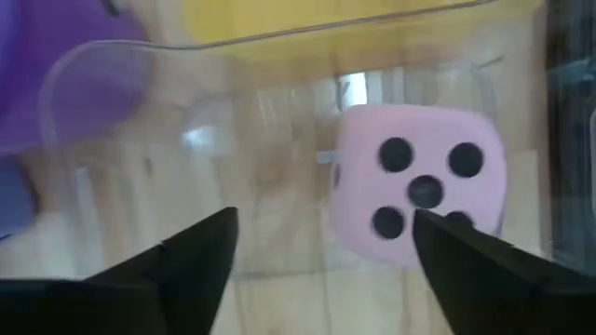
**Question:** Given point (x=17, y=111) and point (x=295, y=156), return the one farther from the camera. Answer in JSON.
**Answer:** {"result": "point (x=295, y=156)"}

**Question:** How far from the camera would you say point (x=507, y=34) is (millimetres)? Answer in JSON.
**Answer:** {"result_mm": 209}

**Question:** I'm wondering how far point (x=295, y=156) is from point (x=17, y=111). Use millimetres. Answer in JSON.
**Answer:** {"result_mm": 156}

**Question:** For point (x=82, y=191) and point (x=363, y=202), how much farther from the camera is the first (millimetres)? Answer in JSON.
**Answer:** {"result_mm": 100}

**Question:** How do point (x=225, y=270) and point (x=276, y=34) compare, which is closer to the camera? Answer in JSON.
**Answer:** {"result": "point (x=225, y=270)"}

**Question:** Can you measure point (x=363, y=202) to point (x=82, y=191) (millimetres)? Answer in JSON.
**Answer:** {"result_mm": 227}

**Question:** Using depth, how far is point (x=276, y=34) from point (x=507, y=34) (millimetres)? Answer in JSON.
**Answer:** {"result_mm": 162}

